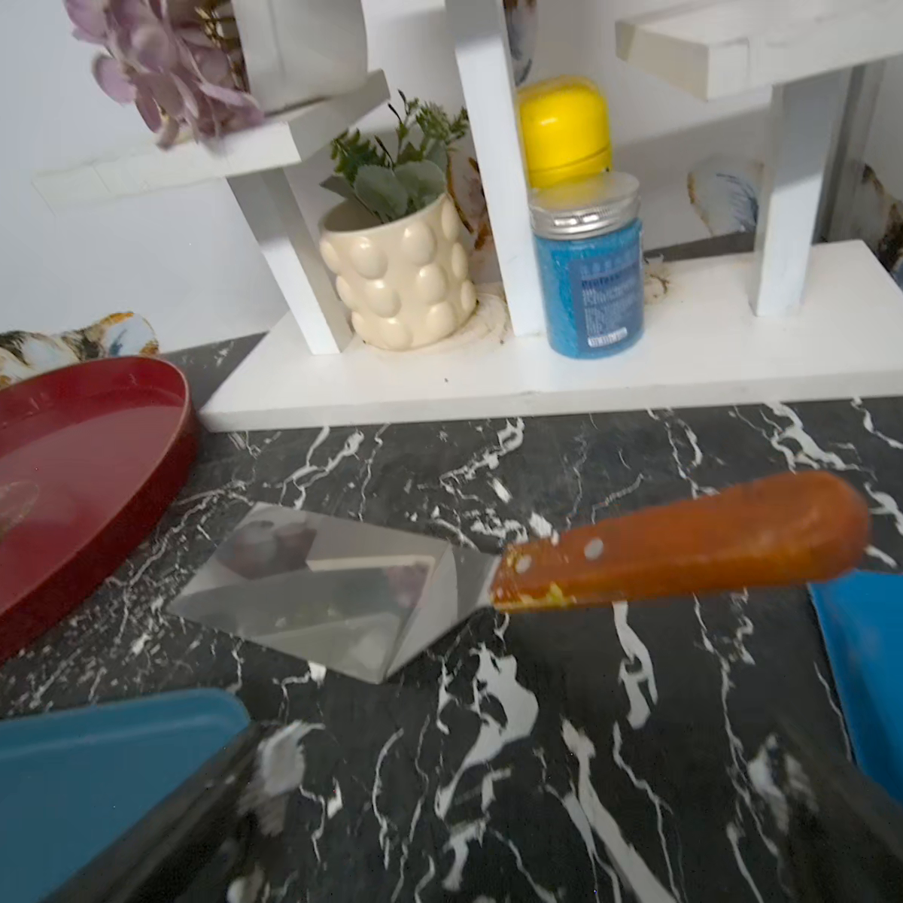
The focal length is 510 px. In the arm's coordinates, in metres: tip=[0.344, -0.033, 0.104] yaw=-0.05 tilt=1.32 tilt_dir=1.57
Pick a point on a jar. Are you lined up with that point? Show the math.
Jar: at (585, 211)
Going straight down, the gripper lands at: (580, 876)
Gap right in the image ≈ 0.030 m
Gap up in the image ≈ 0.240 m
Image right, in the arm's axes = (cos(yaw), sin(yaw)) = (cos(-0.05), sin(-0.05)) = (0.999, -0.050)
Image up, in the arm's axes = (-sin(yaw), cos(yaw)) = (0.050, 0.999)
Move = gap right · image right + gap up · image up = 0.030 · (0.999, -0.050) + 0.240 · (0.050, 0.999) = (0.042, 0.238) m
New position = tip + move = (0.344, -0.033) + (0.042, 0.238) = (0.386, 0.205) m
Distance to move = √(0.042² + 0.238²) = 0.242 m
Lined up (within 0.02 m)? 0.242 ≥ 0.02, so no
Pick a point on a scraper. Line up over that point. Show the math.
Scraper: at (345, 594)
Going straight down, the gripper lands at: (580, 876)
Gap right in the image ≈ -0.108 m
Gap up in the image ≈ 0.107 m
Image right, in the arm's axes = (cos(yaw), sin(yaw)) = (cos(-0.05), sin(-0.05)) = (0.999, -0.050)
Image up, in the arm's axes = (-sin(yaw), cos(yaw)) = (0.050, 0.999)
Move = gap right · image right + gap up · image up = -0.108 · (0.999, -0.050) + 0.107 · (0.050, 0.999) = (-0.103, 0.112) m
New position = tip + move = (0.344, -0.033) + (-0.103, 0.112) = (0.241, 0.079) m
Distance to move = √((-0.103)² + 0.112²) = 0.152 m
Lined up to begin with (within 0.02 m)? 0.152 ≥ 0.02, so no
